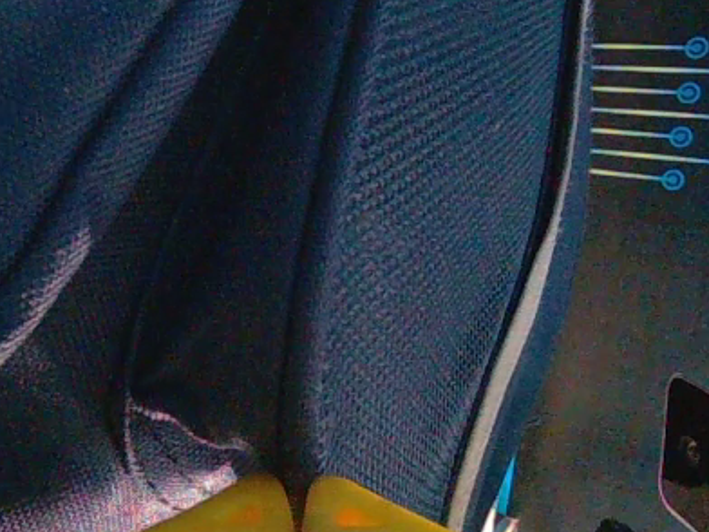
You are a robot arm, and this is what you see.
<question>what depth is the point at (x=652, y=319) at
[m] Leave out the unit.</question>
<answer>0.666</answer>
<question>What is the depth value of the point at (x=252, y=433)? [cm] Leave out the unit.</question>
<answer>9.2</answer>
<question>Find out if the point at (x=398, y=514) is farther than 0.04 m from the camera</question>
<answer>yes</answer>
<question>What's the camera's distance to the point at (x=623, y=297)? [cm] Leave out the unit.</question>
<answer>67.6</answer>
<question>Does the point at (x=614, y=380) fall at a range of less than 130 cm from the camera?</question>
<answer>yes</answer>
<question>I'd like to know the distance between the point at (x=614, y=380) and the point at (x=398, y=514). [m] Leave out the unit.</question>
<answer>0.661</answer>
